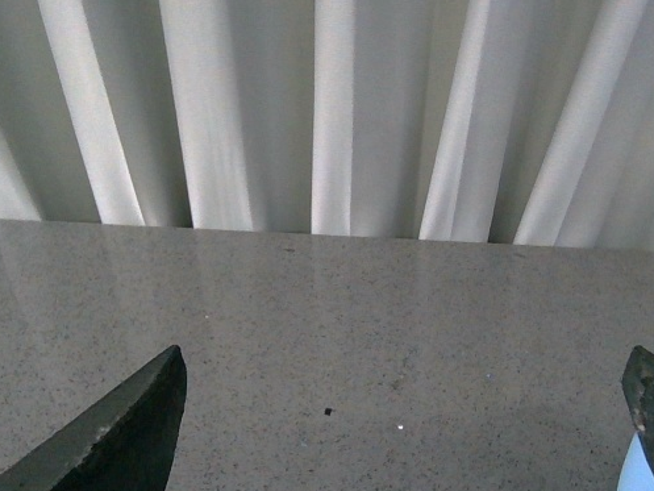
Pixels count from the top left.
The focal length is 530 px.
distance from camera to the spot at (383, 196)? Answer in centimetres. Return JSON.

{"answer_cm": 63}

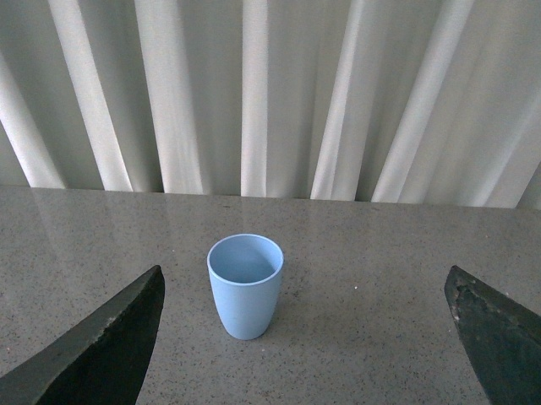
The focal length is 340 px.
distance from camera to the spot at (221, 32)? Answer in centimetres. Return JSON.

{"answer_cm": 51}

